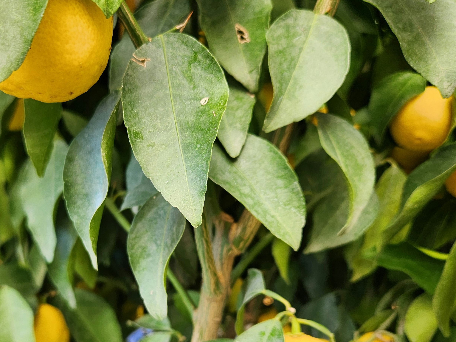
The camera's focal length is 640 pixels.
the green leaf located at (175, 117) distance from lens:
33 cm
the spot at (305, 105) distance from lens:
37 cm
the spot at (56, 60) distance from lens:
32 cm
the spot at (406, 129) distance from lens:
47 cm
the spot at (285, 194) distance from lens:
38 cm
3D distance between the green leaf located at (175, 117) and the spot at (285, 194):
9 cm
